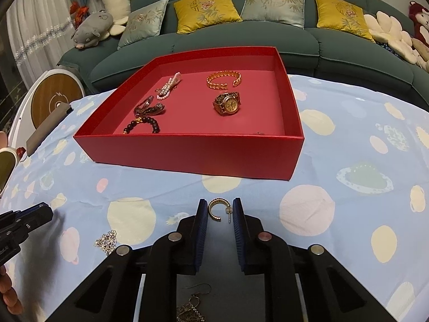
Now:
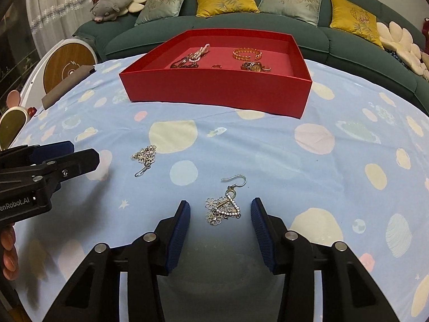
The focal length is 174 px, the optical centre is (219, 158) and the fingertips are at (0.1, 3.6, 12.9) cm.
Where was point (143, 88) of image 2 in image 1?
[99, 152]
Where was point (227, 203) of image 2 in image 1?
[190, 311]
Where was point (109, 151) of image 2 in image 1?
[77, 230]
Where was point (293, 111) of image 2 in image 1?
[279, 173]
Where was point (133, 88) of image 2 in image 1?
[90, 151]
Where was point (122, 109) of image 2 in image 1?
[87, 172]
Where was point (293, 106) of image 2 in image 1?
[280, 166]
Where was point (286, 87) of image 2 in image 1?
[269, 147]
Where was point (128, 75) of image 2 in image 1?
[81, 138]
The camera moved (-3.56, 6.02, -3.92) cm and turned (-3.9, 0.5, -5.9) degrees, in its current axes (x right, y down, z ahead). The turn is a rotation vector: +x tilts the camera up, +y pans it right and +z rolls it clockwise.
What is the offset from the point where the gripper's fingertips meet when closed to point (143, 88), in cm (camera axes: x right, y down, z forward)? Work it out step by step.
Same point in image 1: (99, 152)
Lens distortion: too large to triangulate
Depth ≈ 20.0 cm
Right of the camera ≈ -10.0 cm
Down from the camera ≈ -9.2 cm
Offset = (right, down, depth) − fingertips = (-10.0, -9.2, 20.0) − (0.1, 3.6, 12.9) = (-10.1, -12.8, 7.1) cm
Between the fingers? no
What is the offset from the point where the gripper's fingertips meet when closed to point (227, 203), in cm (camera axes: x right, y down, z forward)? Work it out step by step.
Same point in image 1: (190, 311)
Lens distortion: too large to triangulate
Depth ≈ 12.7 cm
Right of the camera = (x − centre x) × depth / focal length = (227 − 219) × 12.7 / 174 = 0.6 cm
Down from the camera = (y − centre y) × depth / focal length = (203 − 158) × 12.7 / 174 = 3.3 cm
Offset = (right, down, depth) − fingertips = (0.6, 3.3, 12.7) − (0.1, 3.6, 12.9) = (0.5, -0.3, -0.2) cm
Between the fingers? yes
